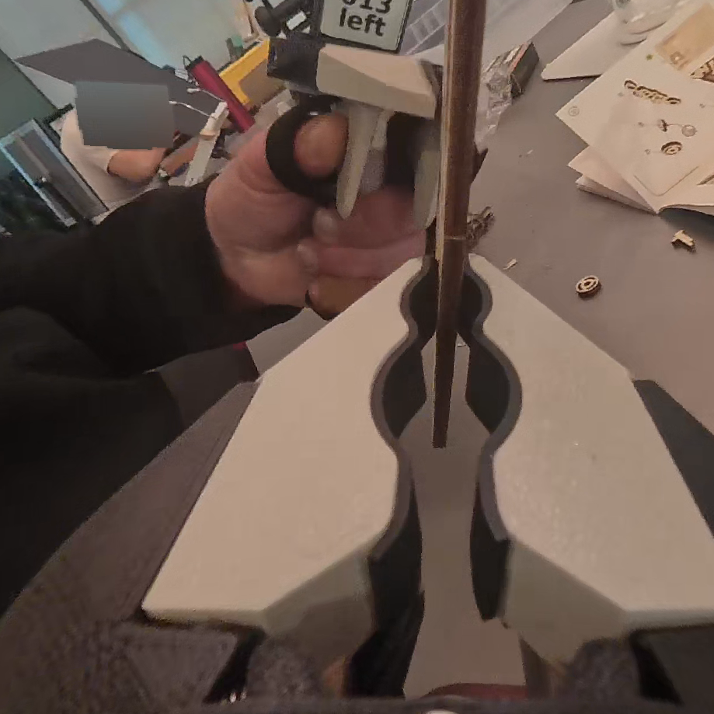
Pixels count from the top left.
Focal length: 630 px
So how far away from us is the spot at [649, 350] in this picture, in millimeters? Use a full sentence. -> The distance between the lens and the spot at [649, 350] is 258mm.
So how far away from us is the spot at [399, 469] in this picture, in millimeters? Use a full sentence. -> The distance between the lens and the spot at [399, 469] is 81mm.
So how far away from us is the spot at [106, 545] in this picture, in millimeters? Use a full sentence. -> The distance between the lens and the spot at [106, 545] is 76mm.
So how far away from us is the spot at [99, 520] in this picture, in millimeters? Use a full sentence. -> The distance between the lens and the spot at [99, 520] is 79mm.
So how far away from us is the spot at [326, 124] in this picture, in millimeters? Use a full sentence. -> The distance between the lens and the spot at [326, 124] is 223mm.
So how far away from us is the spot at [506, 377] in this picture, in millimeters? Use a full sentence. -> The distance between the lens and the spot at [506, 377] is 95mm.
